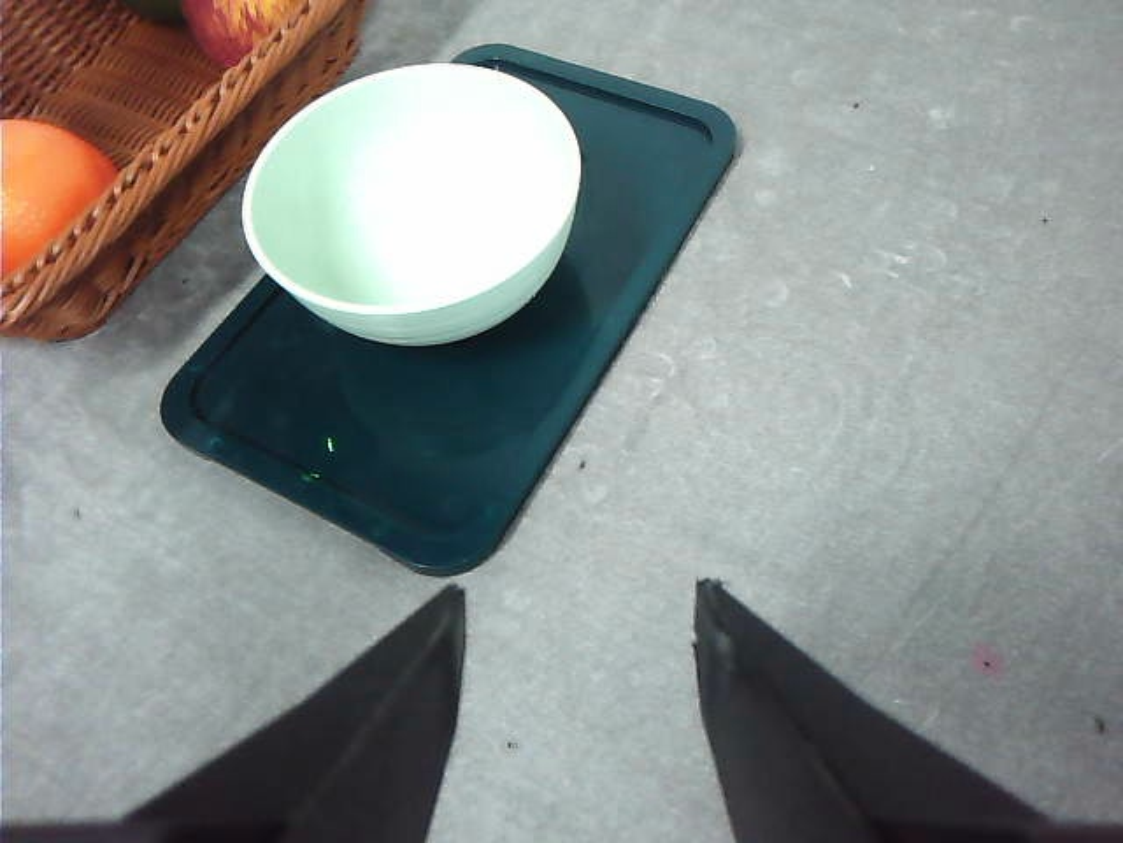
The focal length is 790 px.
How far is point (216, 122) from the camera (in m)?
0.342
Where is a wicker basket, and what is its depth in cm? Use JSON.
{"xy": [99, 71], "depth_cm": 44.2}
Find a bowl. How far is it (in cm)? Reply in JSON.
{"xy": [407, 206], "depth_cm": 36.2}
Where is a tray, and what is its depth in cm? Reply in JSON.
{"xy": [418, 448], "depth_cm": 32.0}
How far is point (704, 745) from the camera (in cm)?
26.5
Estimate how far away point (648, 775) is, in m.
0.262
